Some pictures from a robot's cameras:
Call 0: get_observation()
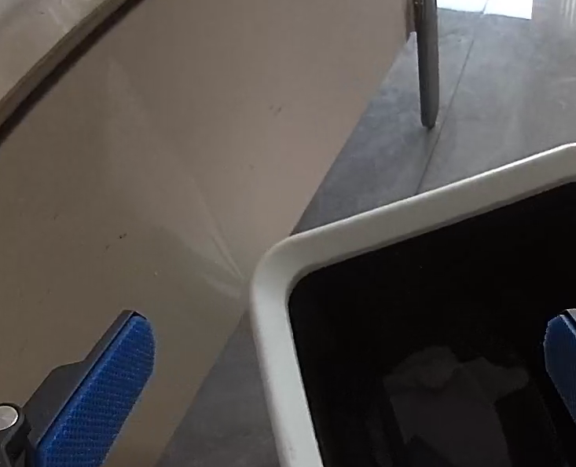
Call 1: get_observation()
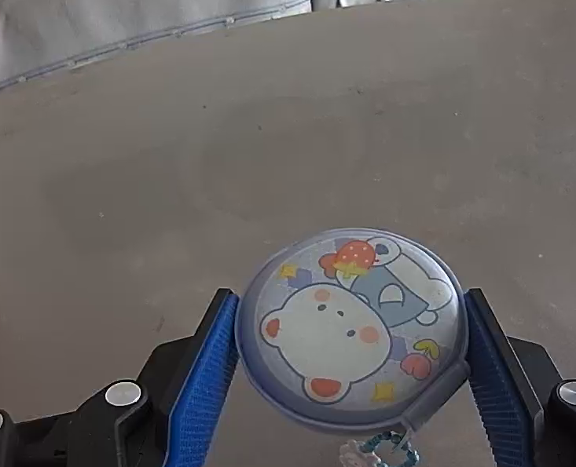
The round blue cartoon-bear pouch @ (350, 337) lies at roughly 0.101 m from the camera.
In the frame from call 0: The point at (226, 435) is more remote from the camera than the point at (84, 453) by 0.400 m.
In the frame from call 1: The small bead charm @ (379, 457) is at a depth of 0.101 m.
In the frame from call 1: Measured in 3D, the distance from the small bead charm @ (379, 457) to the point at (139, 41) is 1.032 m.
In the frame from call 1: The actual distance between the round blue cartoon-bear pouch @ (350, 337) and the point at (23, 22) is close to 1.055 m.
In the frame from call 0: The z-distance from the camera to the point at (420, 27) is 0.488 m.
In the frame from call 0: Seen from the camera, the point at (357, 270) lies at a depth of 0.237 m.
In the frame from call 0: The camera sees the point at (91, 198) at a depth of 0.202 m.
